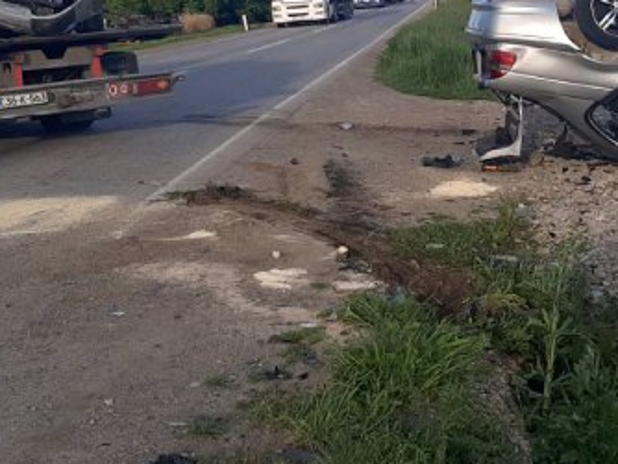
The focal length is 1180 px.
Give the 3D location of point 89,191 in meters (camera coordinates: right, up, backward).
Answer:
(-1.90, 0.36, -10.34)

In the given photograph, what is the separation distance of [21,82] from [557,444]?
9.27 metres

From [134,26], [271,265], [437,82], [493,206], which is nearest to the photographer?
[271,265]

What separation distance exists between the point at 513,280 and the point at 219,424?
7.73ft

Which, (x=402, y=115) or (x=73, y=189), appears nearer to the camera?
(x=73, y=189)

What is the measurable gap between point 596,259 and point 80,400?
373 cm

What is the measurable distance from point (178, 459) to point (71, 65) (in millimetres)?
9154

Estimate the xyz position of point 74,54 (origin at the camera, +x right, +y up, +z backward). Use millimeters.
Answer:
(-2558, 1944, -12926)

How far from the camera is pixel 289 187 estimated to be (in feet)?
33.6

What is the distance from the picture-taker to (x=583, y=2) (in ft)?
30.9

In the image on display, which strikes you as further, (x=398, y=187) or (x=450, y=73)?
(x=450, y=73)

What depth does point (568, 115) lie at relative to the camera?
982cm

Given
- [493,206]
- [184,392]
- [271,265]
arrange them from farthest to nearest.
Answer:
[493,206] → [271,265] → [184,392]

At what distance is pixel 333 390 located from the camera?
15.9 ft

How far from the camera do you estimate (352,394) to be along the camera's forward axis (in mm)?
4799

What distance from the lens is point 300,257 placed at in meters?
7.55

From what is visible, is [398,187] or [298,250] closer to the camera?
[298,250]

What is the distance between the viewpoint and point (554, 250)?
7.48 metres

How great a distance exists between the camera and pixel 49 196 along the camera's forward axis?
1020cm

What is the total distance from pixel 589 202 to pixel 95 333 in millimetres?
4625

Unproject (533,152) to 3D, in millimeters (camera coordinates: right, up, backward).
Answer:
(2136, 754, -11129)

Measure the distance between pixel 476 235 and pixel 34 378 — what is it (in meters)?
3.47

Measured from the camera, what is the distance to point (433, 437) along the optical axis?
445cm
